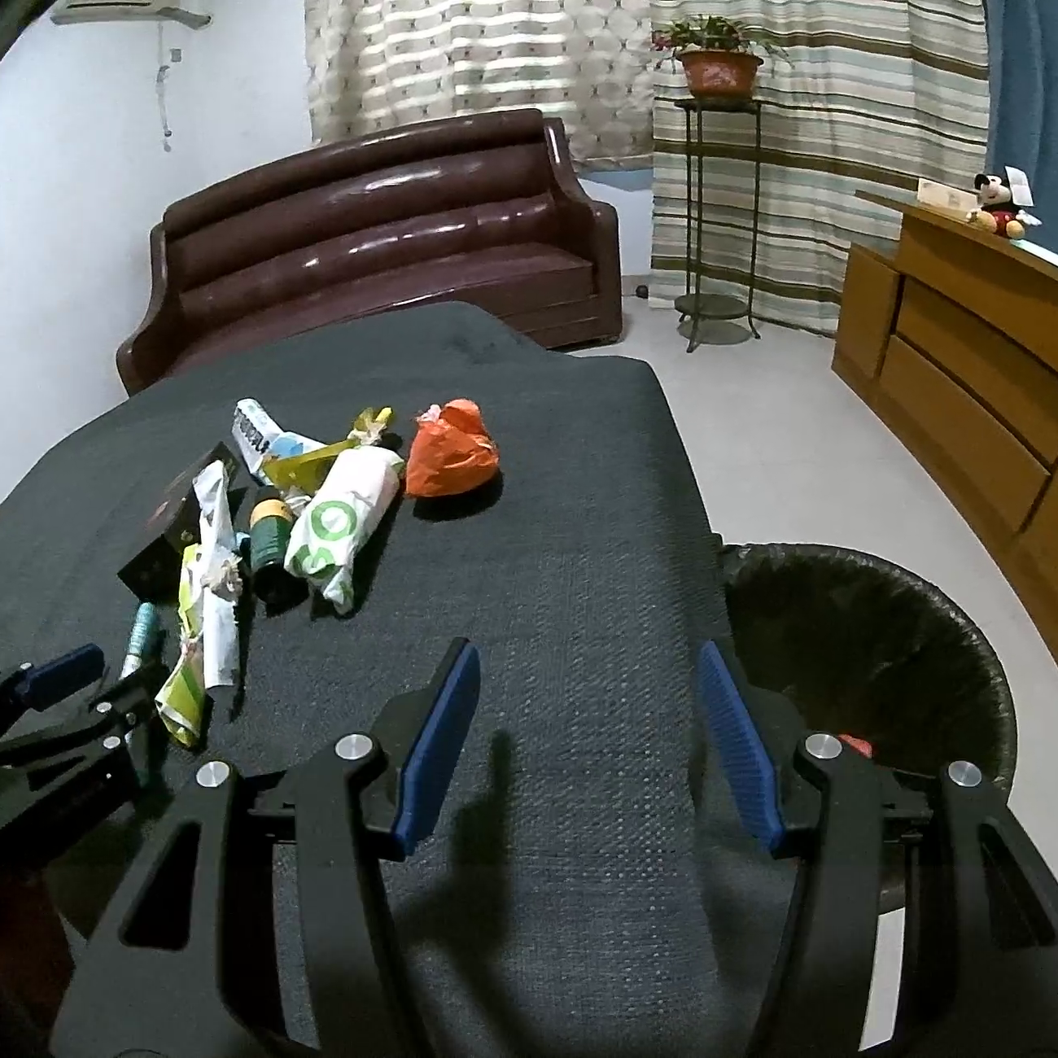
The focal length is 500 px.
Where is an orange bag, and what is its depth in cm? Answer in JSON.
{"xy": [453, 456], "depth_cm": 20.2}
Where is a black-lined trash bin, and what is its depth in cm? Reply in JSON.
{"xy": [876, 636], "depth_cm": 30.7}
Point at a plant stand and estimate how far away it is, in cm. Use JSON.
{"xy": [719, 307], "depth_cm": 165.8}
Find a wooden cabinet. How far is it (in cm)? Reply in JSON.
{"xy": [1015, 408], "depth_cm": 72.9}
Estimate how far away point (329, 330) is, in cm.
48.4
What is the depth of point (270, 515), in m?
0.191
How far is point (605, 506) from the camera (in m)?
0.214
